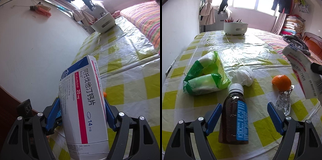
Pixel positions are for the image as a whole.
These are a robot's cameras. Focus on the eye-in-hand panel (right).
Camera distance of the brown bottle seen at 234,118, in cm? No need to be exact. about 9 centimeters
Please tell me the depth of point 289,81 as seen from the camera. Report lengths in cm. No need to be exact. about 17 centimeters
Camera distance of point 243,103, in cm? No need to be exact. about 11 centimeters
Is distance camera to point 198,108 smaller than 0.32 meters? yes
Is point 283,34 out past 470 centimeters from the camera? no
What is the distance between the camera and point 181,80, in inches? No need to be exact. about 7 inches
